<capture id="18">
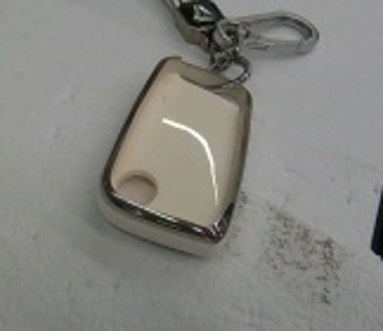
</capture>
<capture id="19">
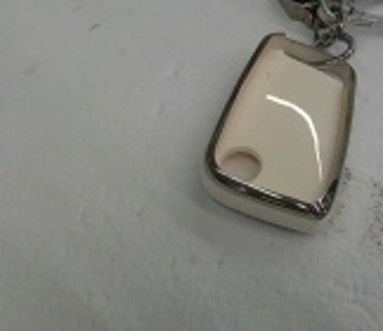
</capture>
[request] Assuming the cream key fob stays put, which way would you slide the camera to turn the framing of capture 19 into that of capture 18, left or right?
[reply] right
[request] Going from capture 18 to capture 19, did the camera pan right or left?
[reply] left
